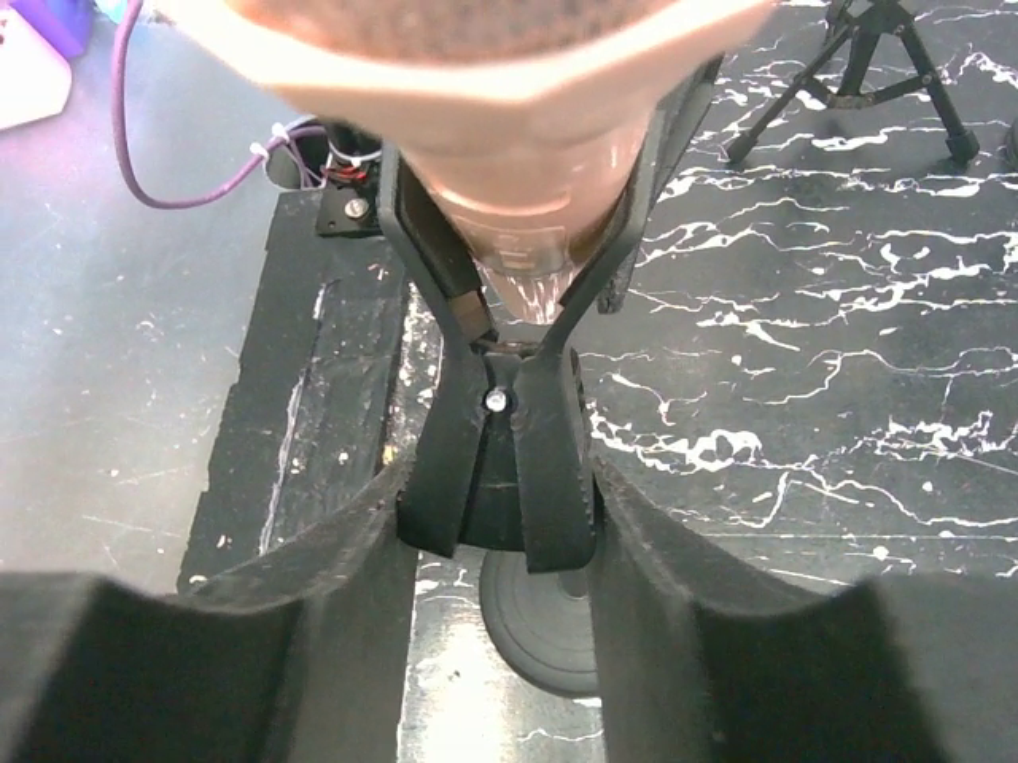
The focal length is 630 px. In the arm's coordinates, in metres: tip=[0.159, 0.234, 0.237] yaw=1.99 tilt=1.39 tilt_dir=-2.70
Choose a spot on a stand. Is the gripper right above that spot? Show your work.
Stand: pixel (878, 24)
Spot straight below the gripper: (503, 470)
Offset right in the picture ≈ 0.227 m
Offset up in the picture ≈ 0.351 m
Picture right, in the arm's axes = (cos(yaw), sin(yaw)) = (cos(1.99), sin(1.99)) = (-0.407, 0.913)
Picture up, in the arm's axes = (-sin(yaw), cos(yaw)) = (-0.913, -0.407)
Move = offset right · picture right + offset up · picture up = 0.227 · (-0.407, 0.913) + 0.351 · (-0.913, -0.407) = (-0.413, 0.064) m
Goal = tip + move = (0.159, 0.234) + (-0.413, 0.064) = (-0.254, 0.298) m
Distance to move = √((-0.413)² + 0.064²) = 0.418 m
Lined up (within 0.02 m)? 0.418 ≥ 0.02, so no
